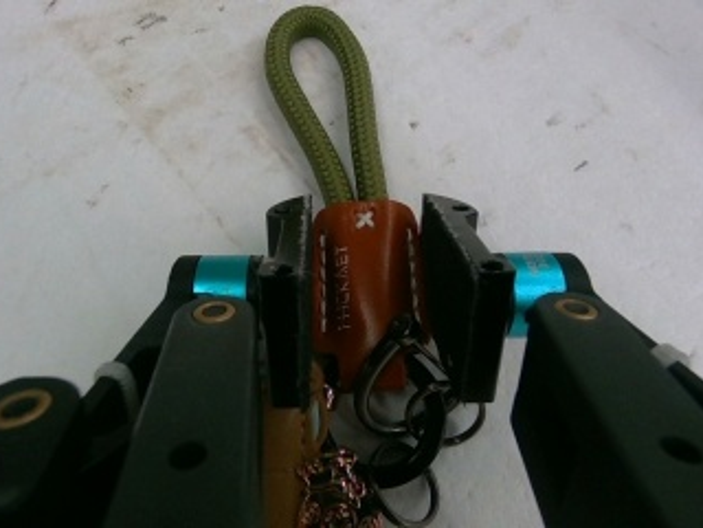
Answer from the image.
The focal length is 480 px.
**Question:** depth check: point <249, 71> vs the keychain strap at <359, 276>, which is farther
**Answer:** point <249, 71>

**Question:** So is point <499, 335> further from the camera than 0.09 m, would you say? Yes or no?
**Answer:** No

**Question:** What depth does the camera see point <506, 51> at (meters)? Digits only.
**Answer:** 0.136

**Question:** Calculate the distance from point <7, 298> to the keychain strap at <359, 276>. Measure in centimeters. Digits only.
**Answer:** 7.8

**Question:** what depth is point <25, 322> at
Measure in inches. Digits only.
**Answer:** 3.9

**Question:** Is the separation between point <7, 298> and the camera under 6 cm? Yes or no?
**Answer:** No

